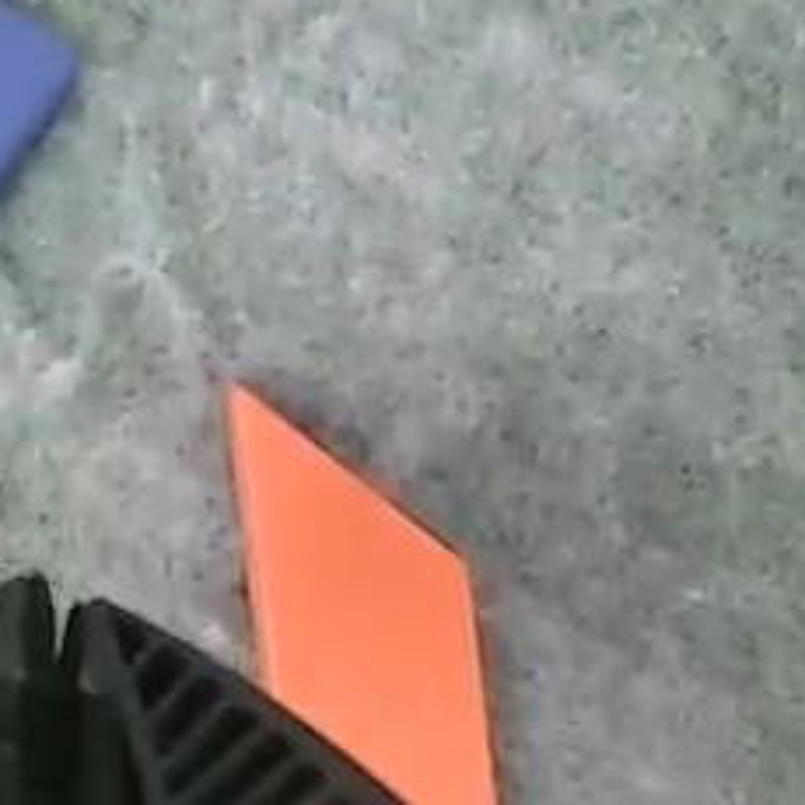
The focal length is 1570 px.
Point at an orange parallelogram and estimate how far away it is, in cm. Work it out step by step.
Location: (365, 635)
Endpoints: (258, 651), (477, 622)
Size in the image = √((477 - 258)² + (651 - 622)²) = 221 px
Physical size ≈ 2.6 cm
Distance from the camera = focal length · physical size / size in the image = 1570 · 2.6 / 221 = 18.5 cm
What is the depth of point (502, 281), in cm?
19.4
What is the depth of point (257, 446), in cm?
18.4
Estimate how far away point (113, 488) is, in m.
0.19
